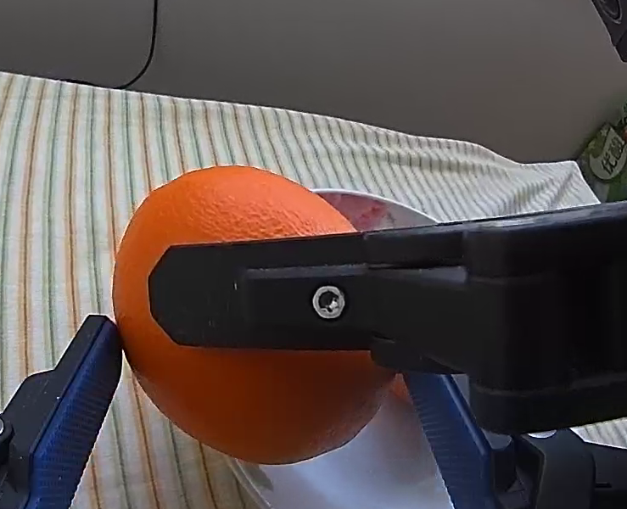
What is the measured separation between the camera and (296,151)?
0.998ft

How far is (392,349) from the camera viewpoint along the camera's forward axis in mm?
66

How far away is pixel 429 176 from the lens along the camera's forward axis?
0.354 m

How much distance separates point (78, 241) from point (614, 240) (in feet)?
0.647

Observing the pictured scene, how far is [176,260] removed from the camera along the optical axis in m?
0.090

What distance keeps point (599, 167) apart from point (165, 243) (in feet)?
2.914

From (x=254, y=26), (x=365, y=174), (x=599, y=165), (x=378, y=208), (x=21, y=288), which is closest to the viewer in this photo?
(x=21, y=288)

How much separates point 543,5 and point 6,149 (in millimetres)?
624

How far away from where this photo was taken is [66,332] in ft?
0.564

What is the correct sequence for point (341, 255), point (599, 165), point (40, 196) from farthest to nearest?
point (599, 165), point (40, 196), point (341, 255)

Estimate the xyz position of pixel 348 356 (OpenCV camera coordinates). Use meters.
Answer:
(0.007, 0.021, 0.105)

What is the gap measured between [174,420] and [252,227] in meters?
0.048

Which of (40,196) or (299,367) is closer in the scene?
(299,367)

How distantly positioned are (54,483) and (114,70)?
18.72 inches

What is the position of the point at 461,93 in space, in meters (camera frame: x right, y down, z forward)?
(0.197, -0.205, 0.643)

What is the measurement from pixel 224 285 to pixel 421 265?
0.118ft

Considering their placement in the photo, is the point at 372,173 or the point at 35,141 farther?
the point at 372,173

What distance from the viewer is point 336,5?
490 millimetres

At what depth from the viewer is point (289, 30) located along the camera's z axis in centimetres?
50.0

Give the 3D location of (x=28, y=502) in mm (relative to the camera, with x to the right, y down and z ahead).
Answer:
(-41, 39, 64)

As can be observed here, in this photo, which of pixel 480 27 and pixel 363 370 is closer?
pixel 363 370

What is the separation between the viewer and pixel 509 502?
7.0 cm

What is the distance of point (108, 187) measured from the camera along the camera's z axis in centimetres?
22.2
